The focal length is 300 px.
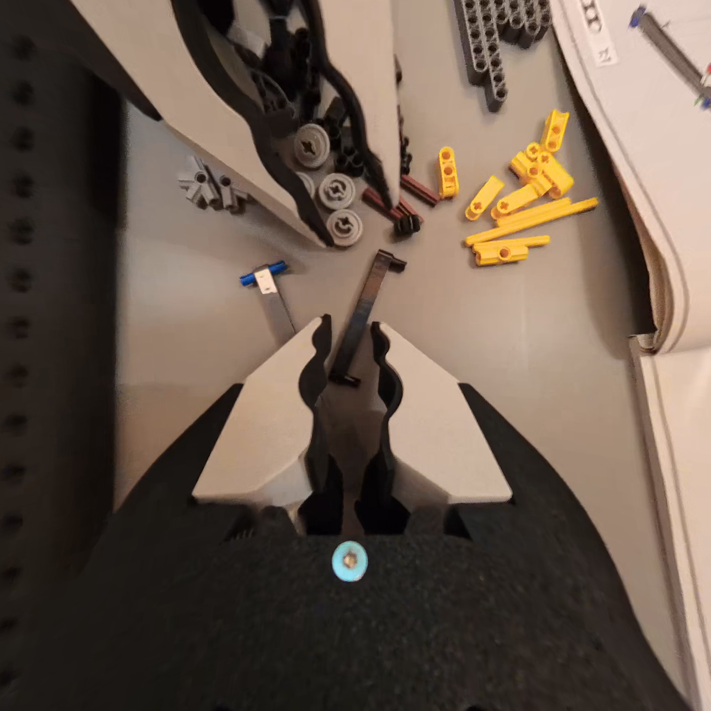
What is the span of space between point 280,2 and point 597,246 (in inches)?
8.20

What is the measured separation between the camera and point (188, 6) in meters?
0.08

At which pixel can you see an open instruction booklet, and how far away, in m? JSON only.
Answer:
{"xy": [654, 192], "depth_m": 0.140}

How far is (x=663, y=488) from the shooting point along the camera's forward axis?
5.89 inches

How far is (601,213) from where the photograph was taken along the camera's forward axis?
6.24 inches

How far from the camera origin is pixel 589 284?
157mm

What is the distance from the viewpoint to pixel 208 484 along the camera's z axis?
0.07 meters

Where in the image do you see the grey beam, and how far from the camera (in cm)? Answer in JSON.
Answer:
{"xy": [277, 306], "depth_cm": 15.2}

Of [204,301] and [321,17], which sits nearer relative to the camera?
[321,17]

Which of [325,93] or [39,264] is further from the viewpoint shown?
[325,93]

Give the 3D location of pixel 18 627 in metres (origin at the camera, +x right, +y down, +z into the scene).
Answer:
(-0.145, 0.117, 0.128)

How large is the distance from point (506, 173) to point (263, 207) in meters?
0.13

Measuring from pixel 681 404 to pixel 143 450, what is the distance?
0.27 m

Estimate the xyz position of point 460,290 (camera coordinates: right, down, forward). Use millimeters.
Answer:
(55, -34, 157)

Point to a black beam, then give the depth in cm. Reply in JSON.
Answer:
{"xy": [361, 315], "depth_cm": 15.2}

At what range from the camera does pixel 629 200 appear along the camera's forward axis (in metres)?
0.14

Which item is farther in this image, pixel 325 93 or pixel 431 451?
pixel 325 93

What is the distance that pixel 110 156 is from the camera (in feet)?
0.49

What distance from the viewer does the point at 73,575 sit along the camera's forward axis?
0.13 metres

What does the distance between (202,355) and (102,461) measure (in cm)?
6.8
